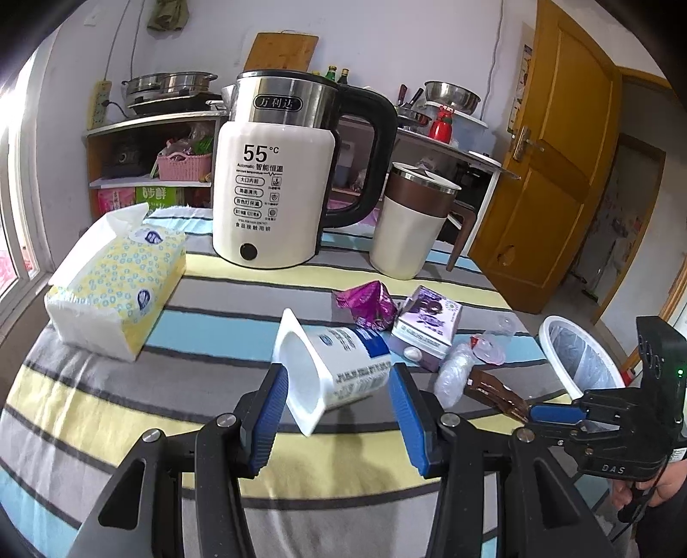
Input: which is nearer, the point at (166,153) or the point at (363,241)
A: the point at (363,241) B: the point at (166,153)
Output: A
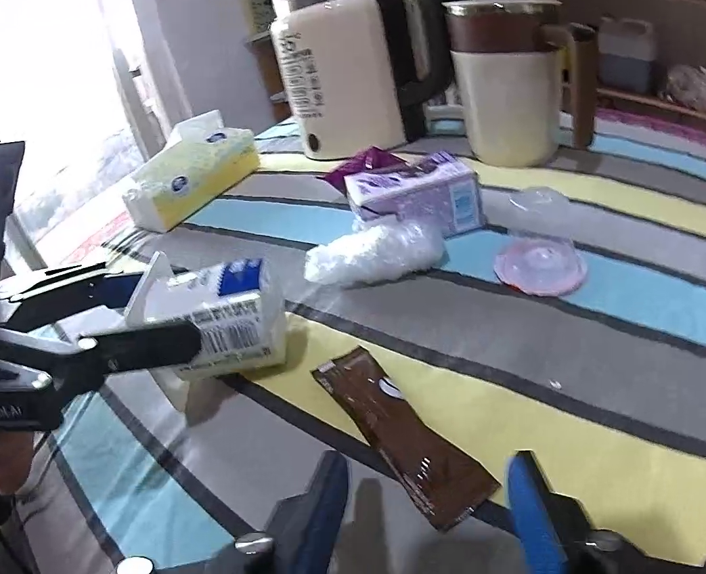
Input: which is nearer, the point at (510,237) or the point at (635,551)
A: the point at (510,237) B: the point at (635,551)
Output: B
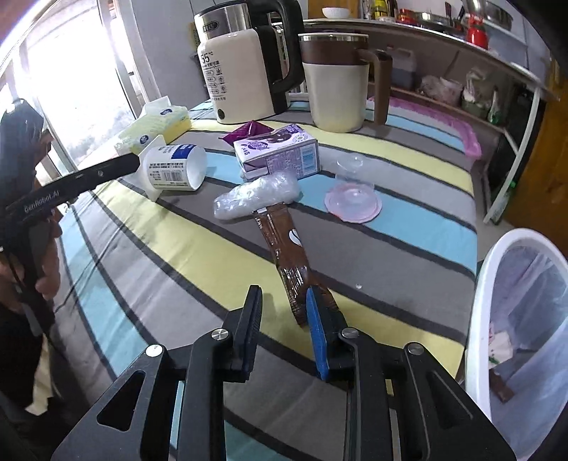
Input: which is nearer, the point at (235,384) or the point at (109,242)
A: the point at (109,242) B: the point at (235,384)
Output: B
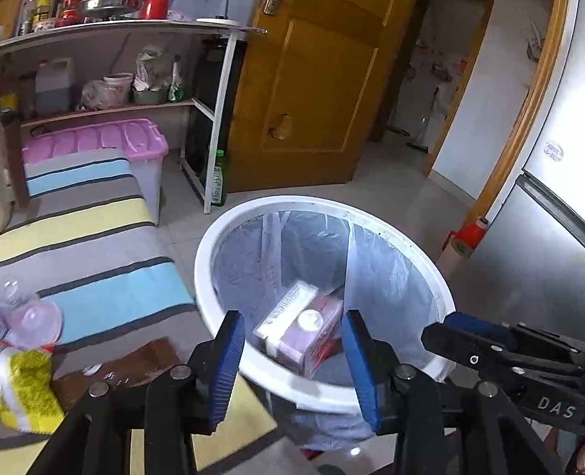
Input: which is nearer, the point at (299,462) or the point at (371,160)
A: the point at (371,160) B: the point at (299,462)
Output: B
